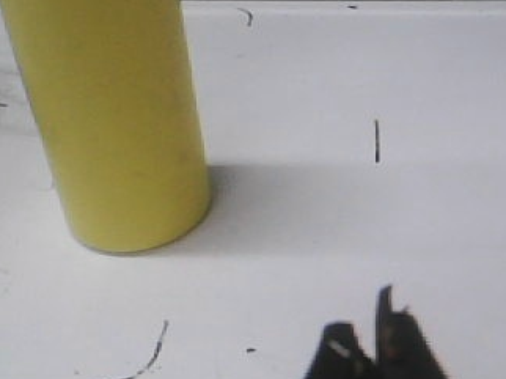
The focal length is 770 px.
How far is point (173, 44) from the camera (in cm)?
29.2
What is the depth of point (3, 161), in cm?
38.2
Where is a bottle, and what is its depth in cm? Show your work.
Position in the image: (96, 44)
Edge pixels: (10, 38), (179, 3)
Size in the image = √((179 - 10)² + (38 - 3)²) = 173 px
Physical size ≈ 5.9 cm
Depth = focal length · physical size / size in the image = 770 · 5.9 / 173 = 26.3 cm
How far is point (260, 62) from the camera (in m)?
0.46
